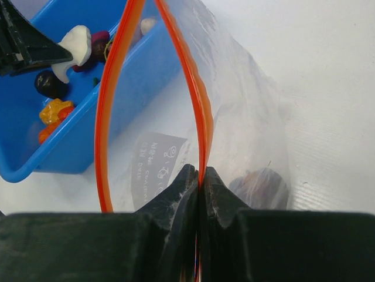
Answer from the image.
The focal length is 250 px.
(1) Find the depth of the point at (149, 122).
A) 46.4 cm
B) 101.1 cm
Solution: A
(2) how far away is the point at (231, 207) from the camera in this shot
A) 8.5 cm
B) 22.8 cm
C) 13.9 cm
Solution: A
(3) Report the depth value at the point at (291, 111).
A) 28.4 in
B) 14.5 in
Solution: B
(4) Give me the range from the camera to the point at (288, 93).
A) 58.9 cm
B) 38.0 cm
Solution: B
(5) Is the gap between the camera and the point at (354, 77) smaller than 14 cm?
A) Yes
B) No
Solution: B
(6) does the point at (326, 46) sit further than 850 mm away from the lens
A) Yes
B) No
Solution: B
